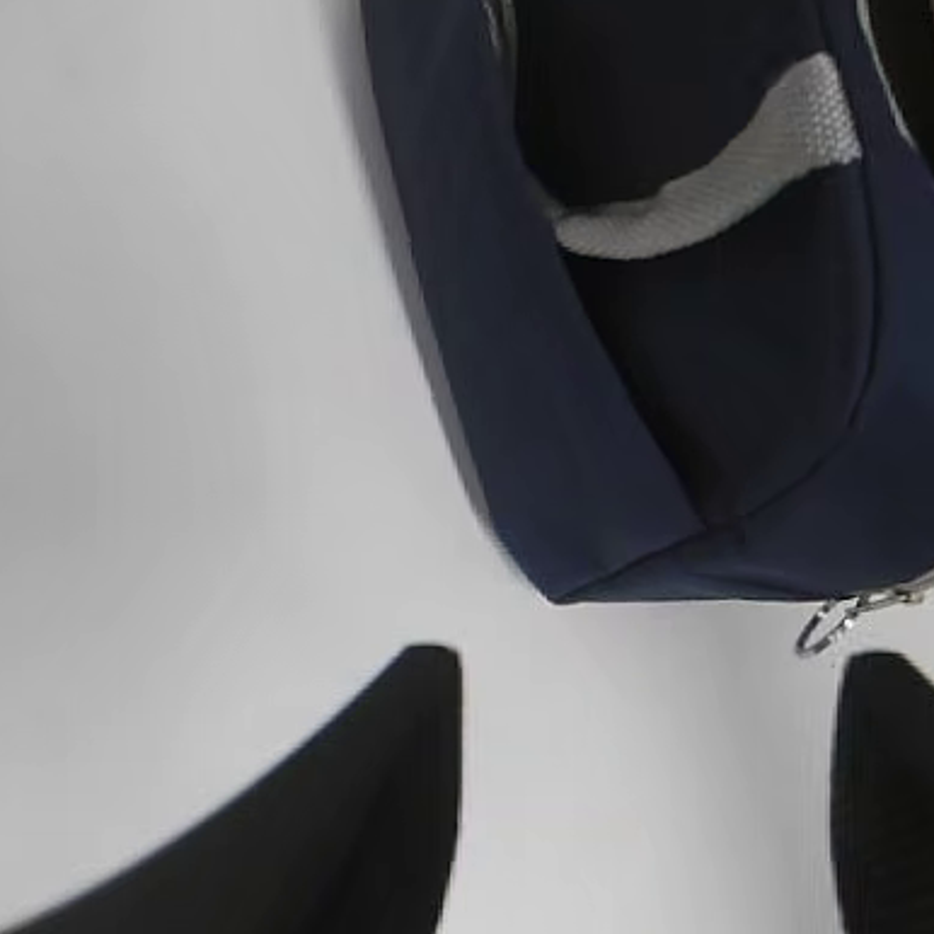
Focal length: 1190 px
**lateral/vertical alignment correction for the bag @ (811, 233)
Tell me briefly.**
It needs 2.7 cm to the right and 3.7 cm up.

